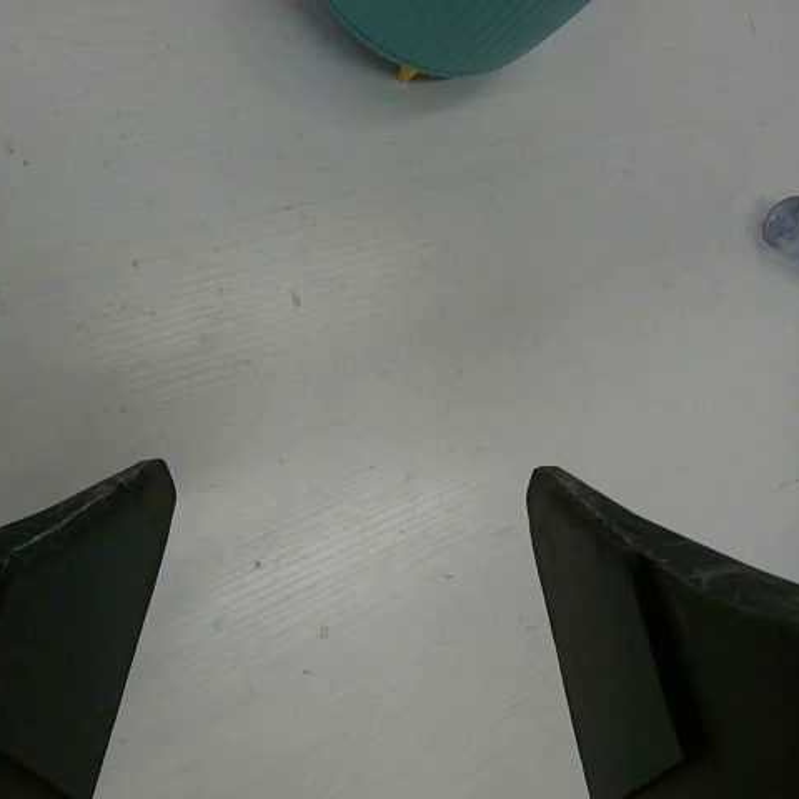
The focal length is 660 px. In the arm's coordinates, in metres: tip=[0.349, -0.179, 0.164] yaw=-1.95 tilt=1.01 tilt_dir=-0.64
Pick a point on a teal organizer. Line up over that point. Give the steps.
Teal organizer: at (433, 37)
Going straight down, the gripper lands at: (233, 468)
Error right in the image: about 0.068 m
Error up in the image: about 0.178 m
Image right, in the arm's axes = (cos(yaw), sin(yaw)) = (cos(-1.95), sin(-1.95)) = (-0.370, -0.929)
Image up, in the arm's axes = (-sin(yaw), cos(yaw)) = (0.929, -0.370)
Move = error right * image right + error up * image up = 0.068 * (-0.370, -0.929) + 0.178 * (0.929, -0.370) = (0.140, -0.129) m
New position = tip + move = (0.349, -0.179) + (0.140, -0.129) = (0.489, -0.308) m
Length of the move = sqrt(0.140^2 + (-0.129)^2) = 0.190 m
Lined up before moving (within 0.02 m)? 0.190 >= 0.02, so no
